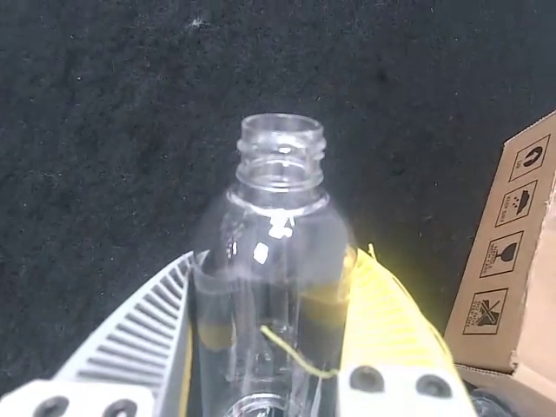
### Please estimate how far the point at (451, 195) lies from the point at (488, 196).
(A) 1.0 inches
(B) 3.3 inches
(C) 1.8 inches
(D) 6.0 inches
A

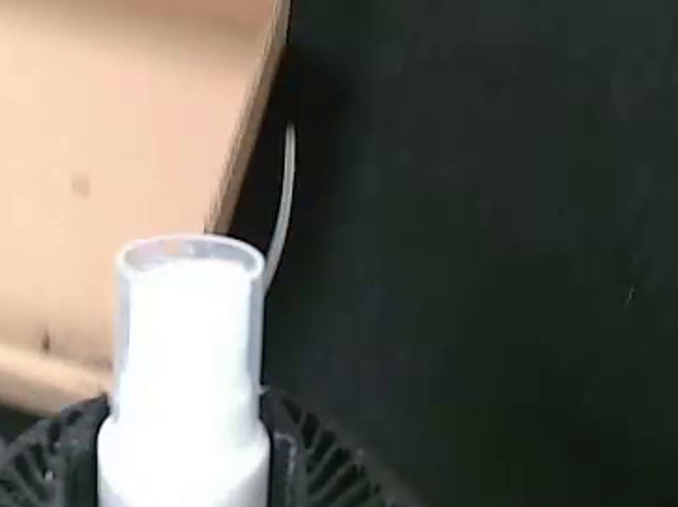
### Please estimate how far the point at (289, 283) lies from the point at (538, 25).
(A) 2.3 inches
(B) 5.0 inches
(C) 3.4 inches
B

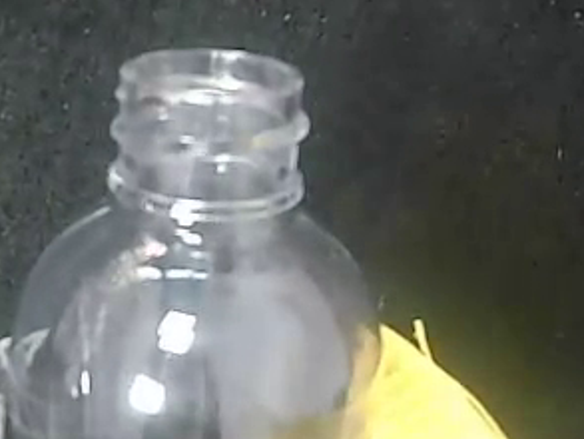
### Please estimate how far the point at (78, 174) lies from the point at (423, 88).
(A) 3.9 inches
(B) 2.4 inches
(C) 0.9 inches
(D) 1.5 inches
B

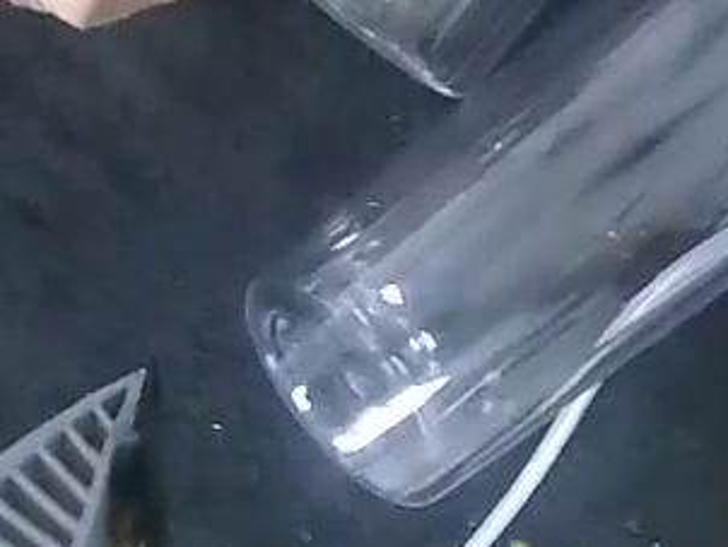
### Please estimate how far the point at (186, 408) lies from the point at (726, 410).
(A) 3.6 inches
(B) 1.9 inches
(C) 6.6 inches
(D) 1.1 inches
A

